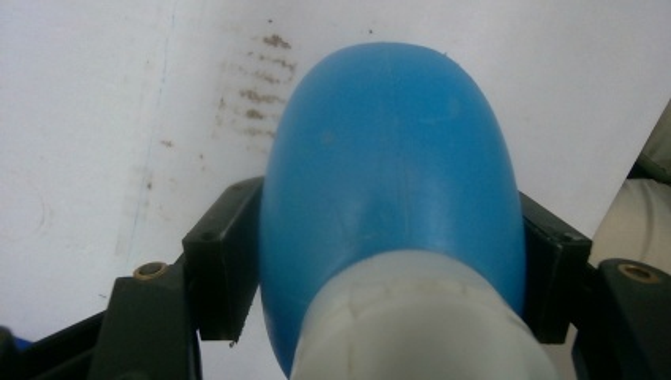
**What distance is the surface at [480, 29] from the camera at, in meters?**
In camera coordinates, the surface at [480, 29] has a depth of 0.20m.

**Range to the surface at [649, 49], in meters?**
The distance between the lens and the surface at [649, 49] is 0.20m.

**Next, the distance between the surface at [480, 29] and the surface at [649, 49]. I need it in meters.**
Measured point to point, the surface at [480, 29] and the surface at [649, 49] are 0.10m apart.

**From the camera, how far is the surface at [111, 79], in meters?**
The scene depth at the surface at [111, 79] is 0.21m.

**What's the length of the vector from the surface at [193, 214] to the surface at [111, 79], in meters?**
The distance from the surface at [193, 214] to the surface at [111, 79] is 0.10m.

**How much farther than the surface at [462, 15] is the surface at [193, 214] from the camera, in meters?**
Seen from the camera, the surface at [193, 214] lies further off than the surface at [462, 15] by about 0.03m.

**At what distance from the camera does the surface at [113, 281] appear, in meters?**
The camera is separated from the surface at [113, 281] by 0.24m.

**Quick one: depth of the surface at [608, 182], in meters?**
Seen from the camera, the surface at [608, 182] lies at a depth of 0.22m.

